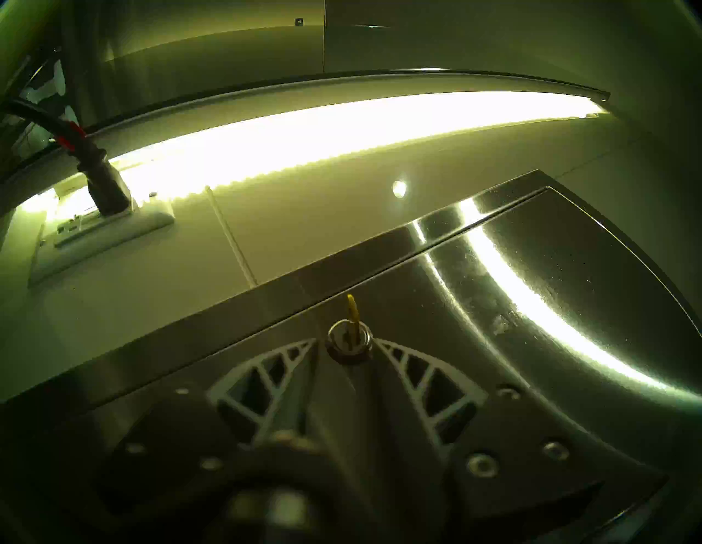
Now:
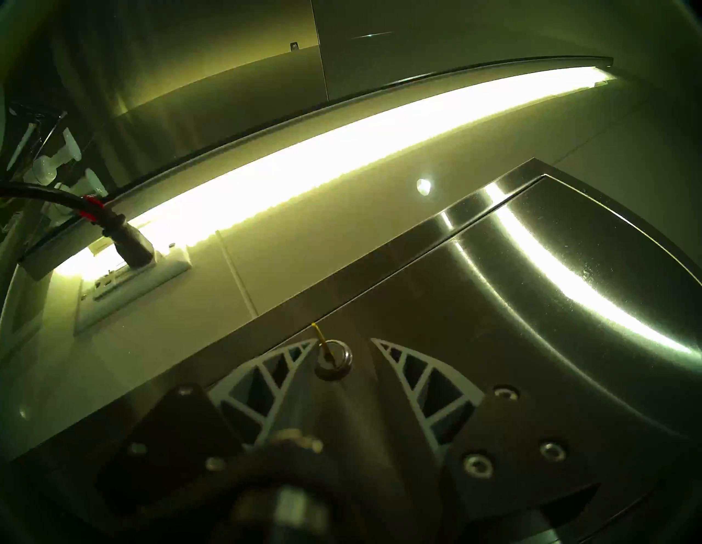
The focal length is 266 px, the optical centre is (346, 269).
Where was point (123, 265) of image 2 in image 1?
[93, 210]
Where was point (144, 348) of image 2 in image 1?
[111, 310]
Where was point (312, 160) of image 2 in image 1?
[318, 131]
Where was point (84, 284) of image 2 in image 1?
[45, 228]
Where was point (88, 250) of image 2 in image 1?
[53, 192]
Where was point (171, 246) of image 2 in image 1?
[152, 195]
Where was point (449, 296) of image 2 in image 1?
[465, 288]
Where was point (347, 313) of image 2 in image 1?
[362, 293]
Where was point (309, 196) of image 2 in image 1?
[314, 167]
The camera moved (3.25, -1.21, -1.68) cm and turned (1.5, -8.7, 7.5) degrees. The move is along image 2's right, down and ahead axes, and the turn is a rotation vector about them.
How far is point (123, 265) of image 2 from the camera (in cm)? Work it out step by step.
In image 1: (93, 210)
Lens distortion: too large to triangulate
Depth ~ 22.1 cm
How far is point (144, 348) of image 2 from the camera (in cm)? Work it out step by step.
In image 1: (111, 310)
Lens distortion: too large to triangulate
Depth ~ 16.8 cm
